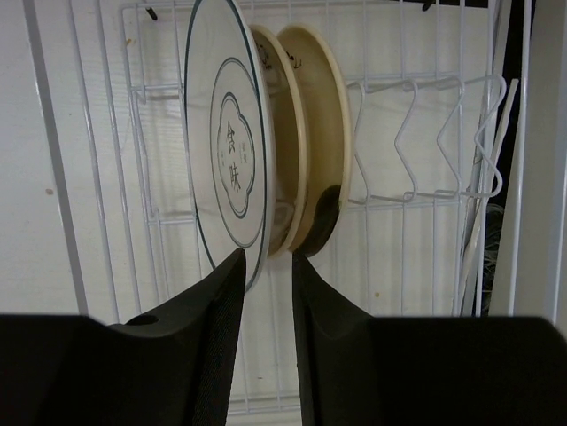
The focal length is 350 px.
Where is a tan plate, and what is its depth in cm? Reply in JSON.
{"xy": [314, 62], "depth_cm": 18.1}
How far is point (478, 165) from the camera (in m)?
0.324
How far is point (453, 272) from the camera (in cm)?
34.2
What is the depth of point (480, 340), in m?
0.032
